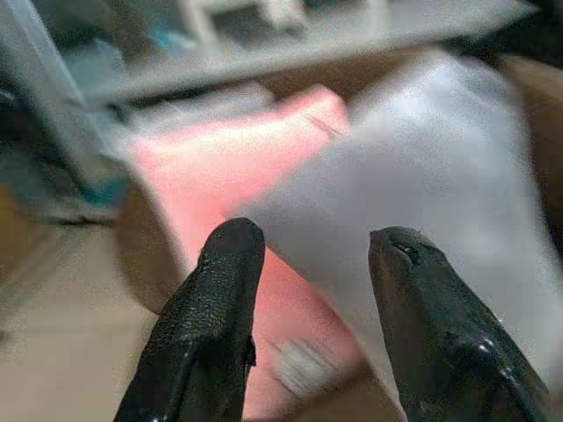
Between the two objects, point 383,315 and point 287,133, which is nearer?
point 383,315

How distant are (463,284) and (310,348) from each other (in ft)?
1.375

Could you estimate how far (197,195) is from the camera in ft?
1.429

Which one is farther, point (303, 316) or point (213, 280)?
point (303, 316)

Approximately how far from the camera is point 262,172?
44.0cm

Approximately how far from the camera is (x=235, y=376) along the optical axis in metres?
0.068

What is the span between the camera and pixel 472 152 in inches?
13.53

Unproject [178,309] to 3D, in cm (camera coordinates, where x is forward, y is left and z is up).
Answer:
(6.4, 1.9, -1.8)

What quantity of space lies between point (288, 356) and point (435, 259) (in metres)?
0.416

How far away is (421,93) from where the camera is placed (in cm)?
35.3

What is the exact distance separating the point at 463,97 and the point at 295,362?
0.358 meters

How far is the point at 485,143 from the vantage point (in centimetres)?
34.3

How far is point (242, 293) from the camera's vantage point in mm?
69

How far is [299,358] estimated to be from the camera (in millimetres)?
456

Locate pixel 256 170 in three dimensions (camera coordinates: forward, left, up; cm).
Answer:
(44.0, 3.4, 4.8)

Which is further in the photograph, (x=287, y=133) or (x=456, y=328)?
(x=287, y=133)

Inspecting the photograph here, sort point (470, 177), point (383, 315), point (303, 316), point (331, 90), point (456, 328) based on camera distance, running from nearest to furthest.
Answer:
1. point (456, 328)
2. point (383, 315)
3. point (470, 177)
4. point (303, 316)
5. point (331, 90)

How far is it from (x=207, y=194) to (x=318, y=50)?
547 millimetres

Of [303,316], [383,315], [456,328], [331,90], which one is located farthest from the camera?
[331,90]

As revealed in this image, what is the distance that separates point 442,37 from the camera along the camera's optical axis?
0.766 m

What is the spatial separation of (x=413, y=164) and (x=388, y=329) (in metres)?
0.274

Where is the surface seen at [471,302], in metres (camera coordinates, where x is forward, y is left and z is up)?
(0.065, -0.034, -0.017)
